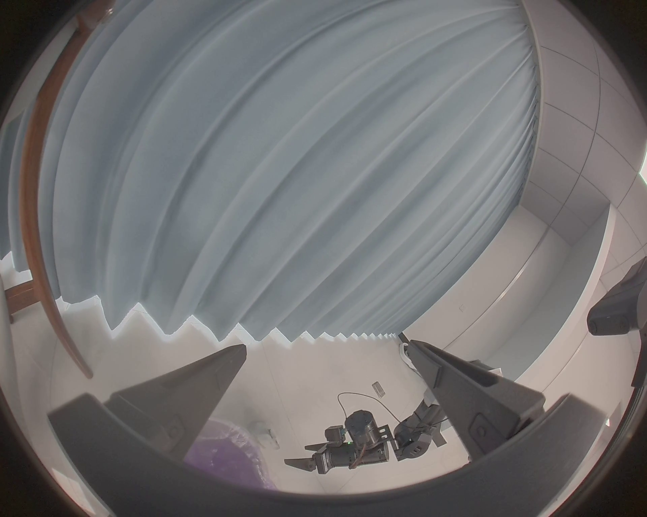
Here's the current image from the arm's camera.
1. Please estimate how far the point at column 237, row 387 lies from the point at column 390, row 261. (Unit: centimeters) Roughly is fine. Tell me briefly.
It's about 86 cm.
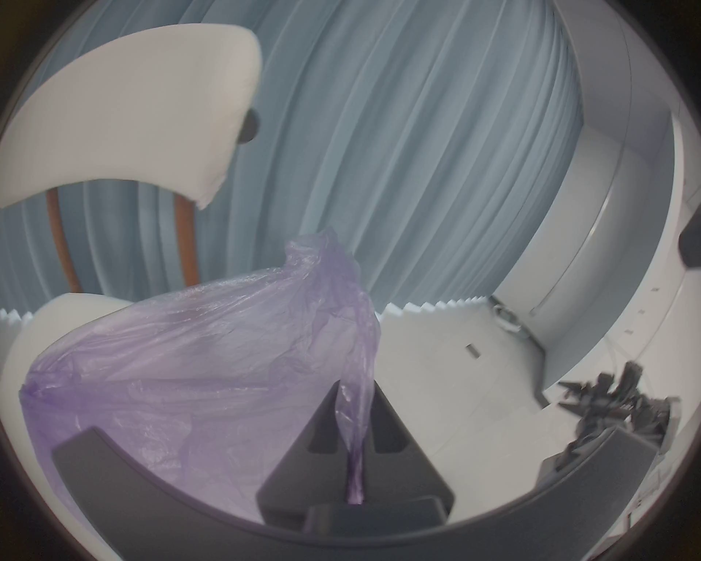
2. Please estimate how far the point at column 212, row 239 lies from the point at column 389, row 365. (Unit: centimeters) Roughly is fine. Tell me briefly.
It's about 87 cm.
